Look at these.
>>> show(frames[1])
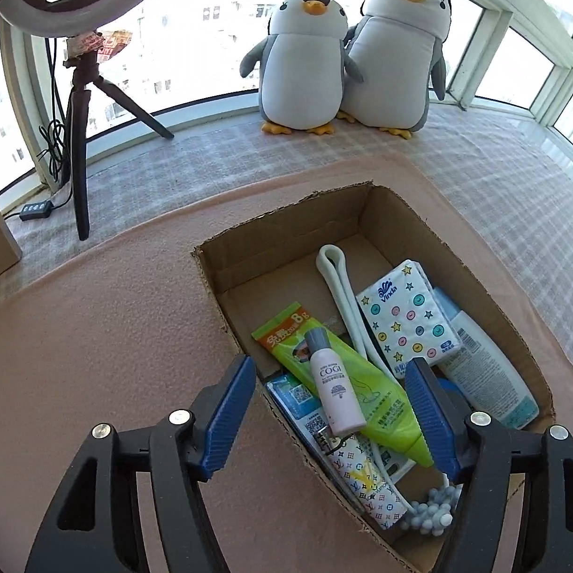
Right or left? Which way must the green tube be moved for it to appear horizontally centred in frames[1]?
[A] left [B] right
[A]

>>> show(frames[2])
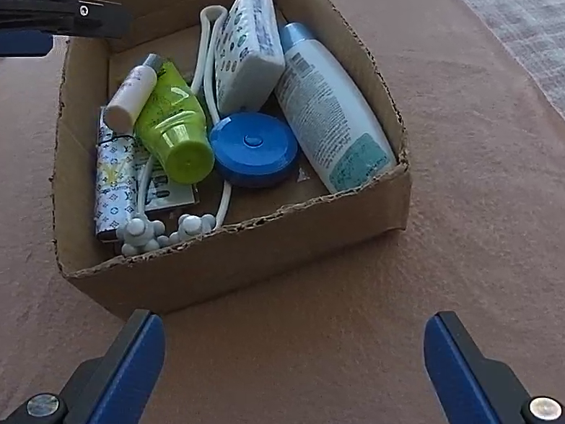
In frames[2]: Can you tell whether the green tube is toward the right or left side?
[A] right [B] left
[B]

